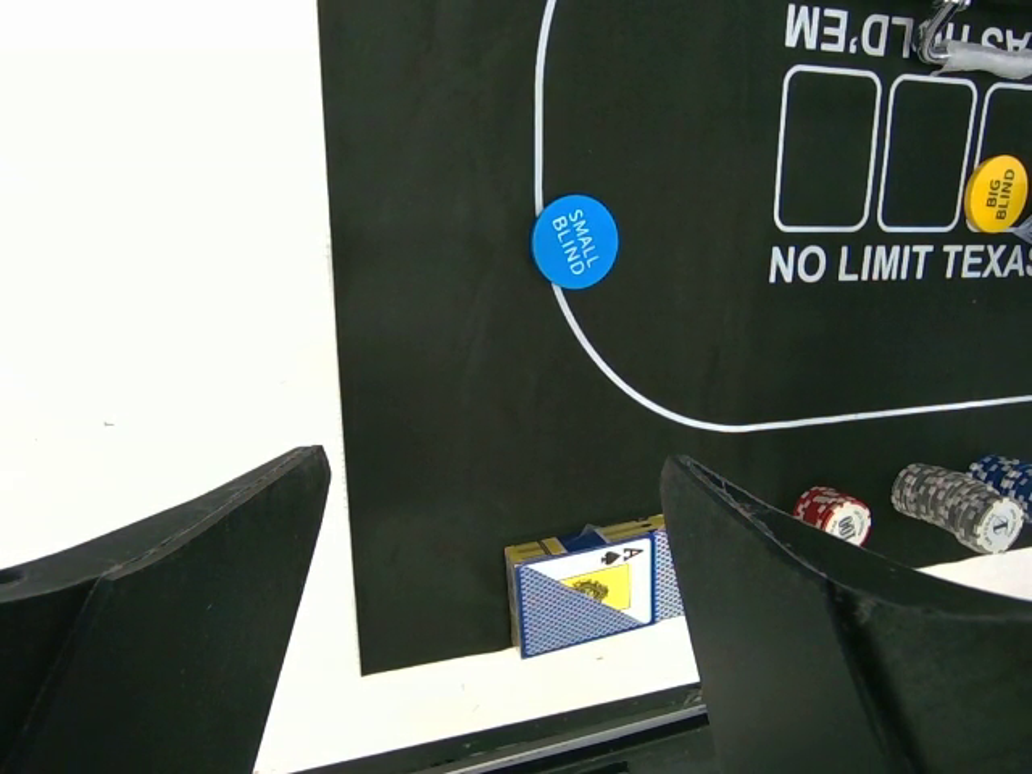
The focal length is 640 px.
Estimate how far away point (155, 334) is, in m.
0.301
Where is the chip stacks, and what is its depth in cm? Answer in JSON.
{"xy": [952, 503], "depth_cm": 42.1}
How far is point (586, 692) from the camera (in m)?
0.425
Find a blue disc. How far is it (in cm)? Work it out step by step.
Position in the image: (574, 241)
Edge pixels: (574, 194), (574, 289)
Span in the image = 289 − 194 = 95 px
Real span ≈ 5.1 cm
Depth = focal length × real span / span in the image = 640 × 5.1 / 95 = 34.4 cm
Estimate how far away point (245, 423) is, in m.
0.322
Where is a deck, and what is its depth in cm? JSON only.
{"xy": [589, 605], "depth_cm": 38.3}
